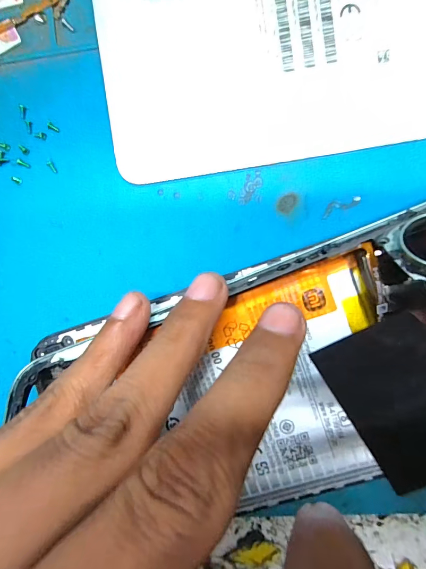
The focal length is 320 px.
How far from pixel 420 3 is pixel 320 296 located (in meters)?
0.094

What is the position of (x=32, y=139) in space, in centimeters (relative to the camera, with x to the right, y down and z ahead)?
(-6.4, -5.1, 11.1)

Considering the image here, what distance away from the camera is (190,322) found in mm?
80

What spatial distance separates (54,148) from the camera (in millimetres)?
110

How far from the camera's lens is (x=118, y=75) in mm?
106

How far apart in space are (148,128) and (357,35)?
7.1cm

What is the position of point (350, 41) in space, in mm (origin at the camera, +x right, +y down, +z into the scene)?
(42, -75, 102)

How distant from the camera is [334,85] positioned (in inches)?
4.08

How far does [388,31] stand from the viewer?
0.332ft

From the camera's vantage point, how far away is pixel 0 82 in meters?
0.111

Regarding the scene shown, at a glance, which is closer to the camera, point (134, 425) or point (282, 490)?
point (134, 425)

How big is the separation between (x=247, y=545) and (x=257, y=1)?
0.181 metres

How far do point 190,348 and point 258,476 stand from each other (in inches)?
2.22

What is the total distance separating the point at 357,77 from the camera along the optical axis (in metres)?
0.103

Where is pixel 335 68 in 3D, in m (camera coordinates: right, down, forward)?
(0.039, -0.068, 0.103)

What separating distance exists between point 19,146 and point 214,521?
12.5 centimetres

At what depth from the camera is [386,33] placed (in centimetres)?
10.1

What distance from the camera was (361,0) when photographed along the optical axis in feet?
0.330

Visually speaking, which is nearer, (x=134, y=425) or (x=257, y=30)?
(x=134, y=425)

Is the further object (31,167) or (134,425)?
(31,167)

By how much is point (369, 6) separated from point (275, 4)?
0.094ft
